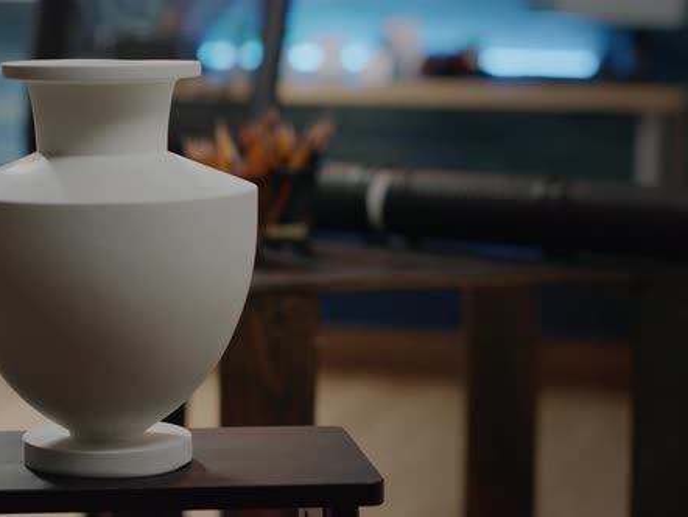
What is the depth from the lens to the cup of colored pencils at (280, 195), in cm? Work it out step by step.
Edge pixels: (181, 146), (326, 146)
Actual size parallel to the image plane ≈ 16.9 cm
Size in pixels = 326 − 181 = 145 px
Focal length ≈ 2350 px
Distance from the camera = focal length × actual size / size in pixels = 2350 × 16.9 / 145 = 273.9 cm
